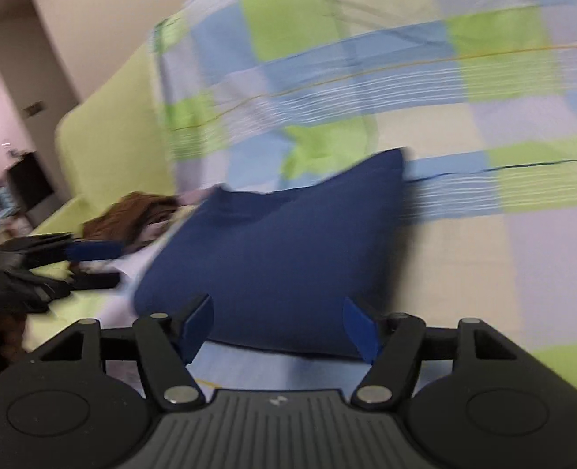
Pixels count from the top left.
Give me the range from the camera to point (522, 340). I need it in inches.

6.0in.

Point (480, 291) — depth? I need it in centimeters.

It's 19.8cm away.

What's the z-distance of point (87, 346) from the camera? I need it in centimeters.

Depth: 7.1cm.

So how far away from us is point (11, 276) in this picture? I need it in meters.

0.167m from the camera.

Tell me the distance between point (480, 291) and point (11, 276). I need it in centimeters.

approx 32.5cm

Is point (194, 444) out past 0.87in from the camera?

yes

